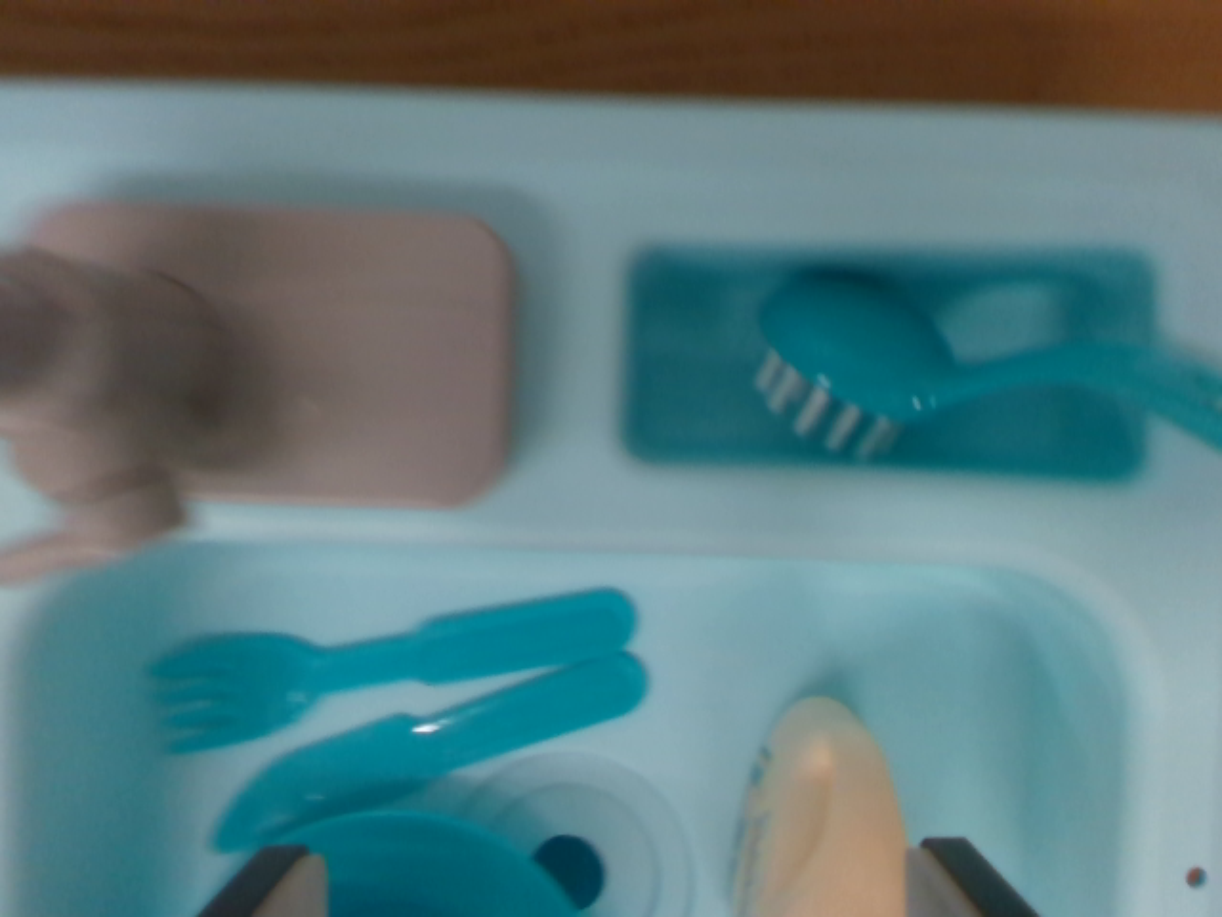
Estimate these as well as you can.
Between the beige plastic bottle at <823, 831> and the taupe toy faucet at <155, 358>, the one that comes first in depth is the taupe toy faucet.
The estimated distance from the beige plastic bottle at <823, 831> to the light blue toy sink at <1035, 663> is 7 centimetres.
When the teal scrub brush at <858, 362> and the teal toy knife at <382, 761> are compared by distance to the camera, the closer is the teal scrub brush.
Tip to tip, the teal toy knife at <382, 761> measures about 10 centimetres.
